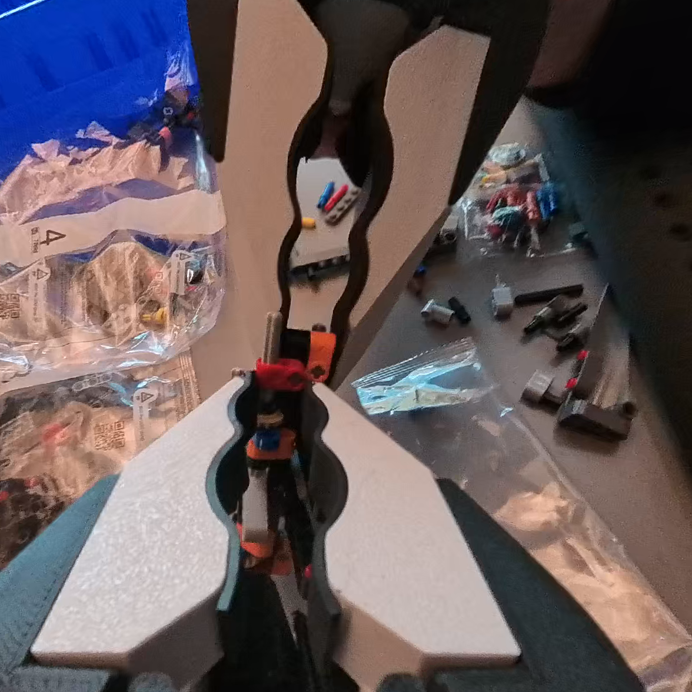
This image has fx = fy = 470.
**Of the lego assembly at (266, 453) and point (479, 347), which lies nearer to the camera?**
The lego assembly at (266, 453) is nearer the lens.

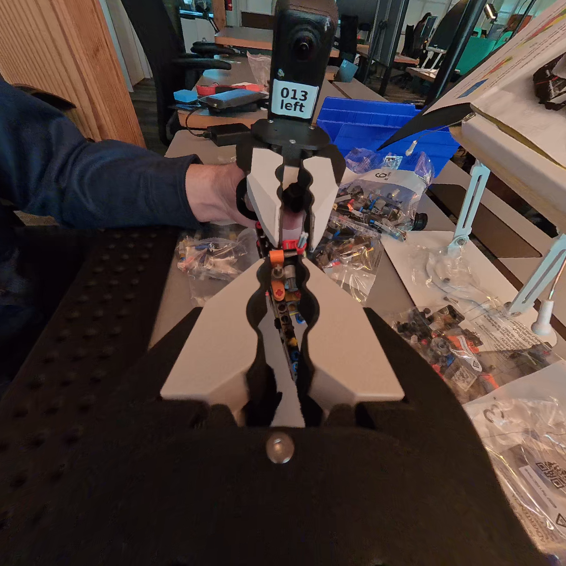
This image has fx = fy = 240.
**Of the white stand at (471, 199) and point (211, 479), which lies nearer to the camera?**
Point (211, 479) is nearer the lens.

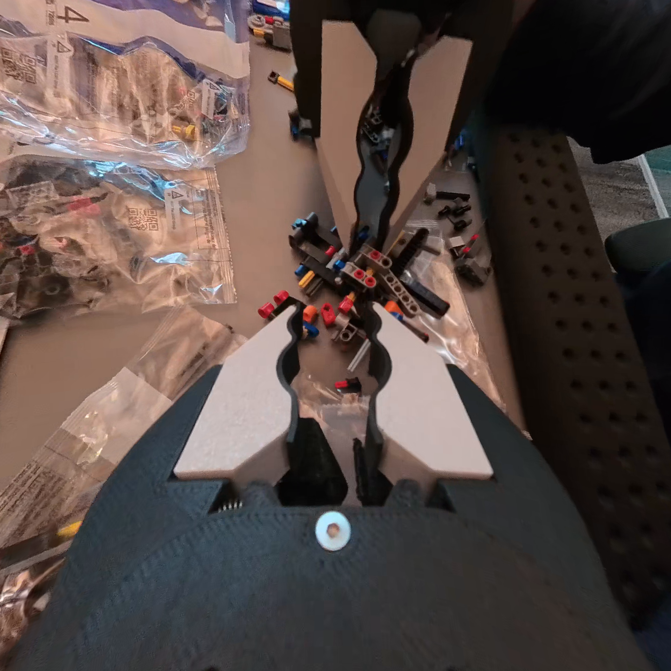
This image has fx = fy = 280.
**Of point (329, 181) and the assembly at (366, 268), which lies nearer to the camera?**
Point (329, 181) is nearer the lens.

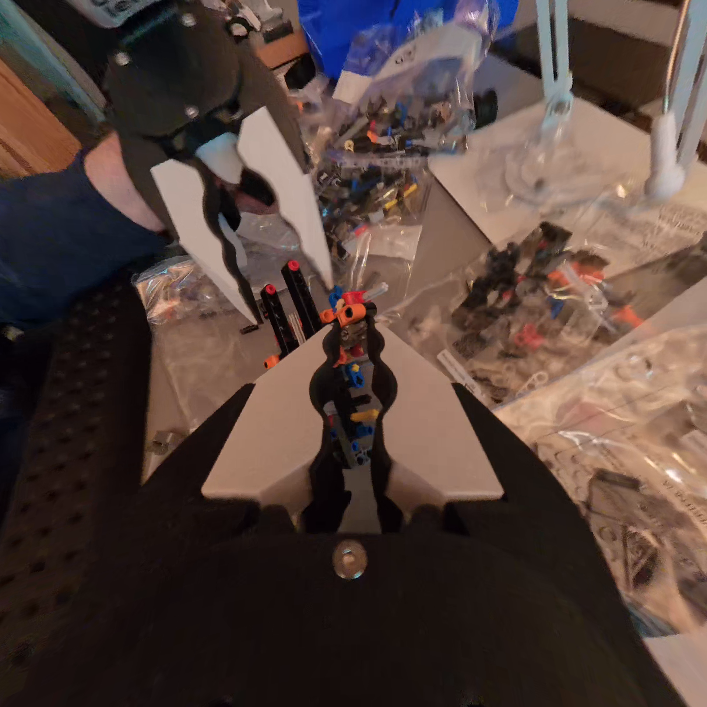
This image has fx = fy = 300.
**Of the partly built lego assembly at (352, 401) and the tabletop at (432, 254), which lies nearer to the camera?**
The partly built lego assembly is nearer the lens.

